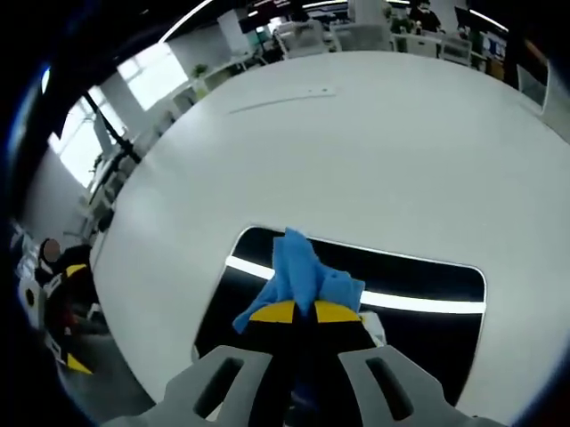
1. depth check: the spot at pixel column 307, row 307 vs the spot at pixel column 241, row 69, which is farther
The spot at pixel column 241, row 69
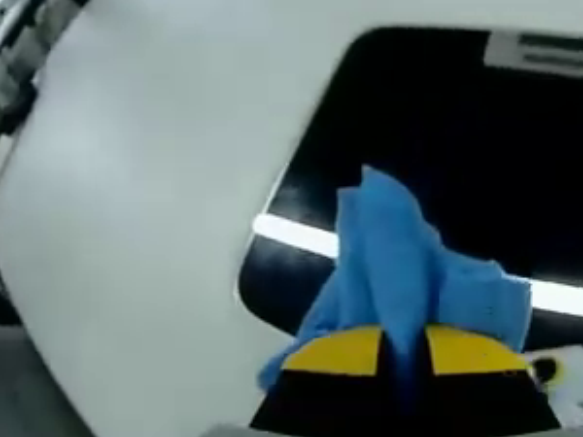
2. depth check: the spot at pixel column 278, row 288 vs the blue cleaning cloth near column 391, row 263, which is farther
The spot at pixel column 278, row 288
